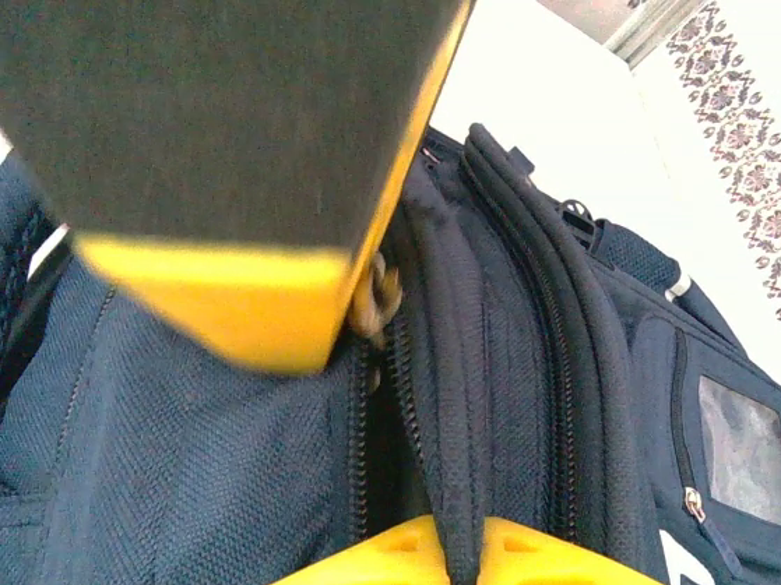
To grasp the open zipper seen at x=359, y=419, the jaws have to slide left.
